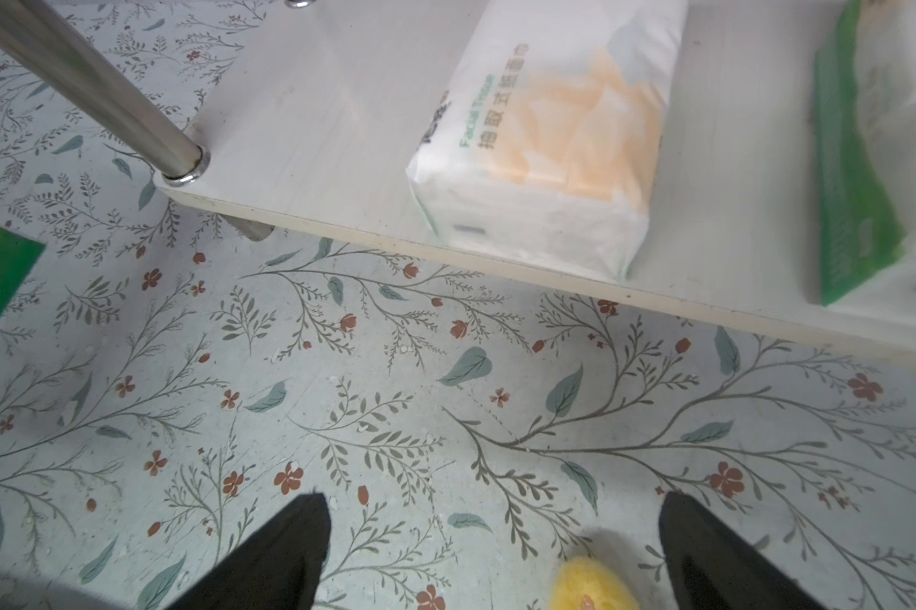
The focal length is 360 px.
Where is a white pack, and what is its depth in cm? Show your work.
Pixel: (531, 170)
Endpoints: (440, 102), (659, 141)
Size in the image = sqrt((659 - 440)^2 + (141 - 102)^2) = 222 px
True size ≈ 8.1 cm
Distance = focal length * true size / size in the image = 360 * 8.1 / 222 = 13.1 cm
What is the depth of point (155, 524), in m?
0.216
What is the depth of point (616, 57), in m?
0.129
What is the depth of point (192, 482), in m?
0.223
